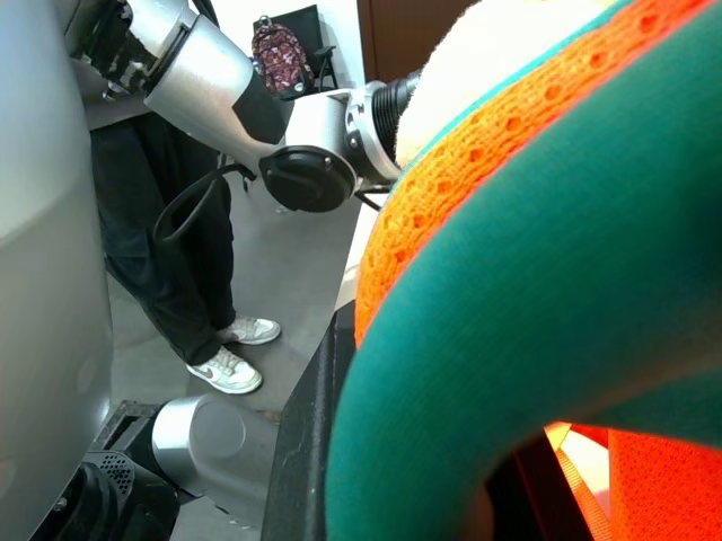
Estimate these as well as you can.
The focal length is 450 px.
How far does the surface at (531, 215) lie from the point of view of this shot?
0.045 m
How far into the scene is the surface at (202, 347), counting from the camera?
1.070 m
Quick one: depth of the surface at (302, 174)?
0.305 m
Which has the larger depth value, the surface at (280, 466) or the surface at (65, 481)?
The surface at (65, 481)
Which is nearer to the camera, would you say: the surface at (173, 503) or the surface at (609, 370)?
The surface at (609, 370)
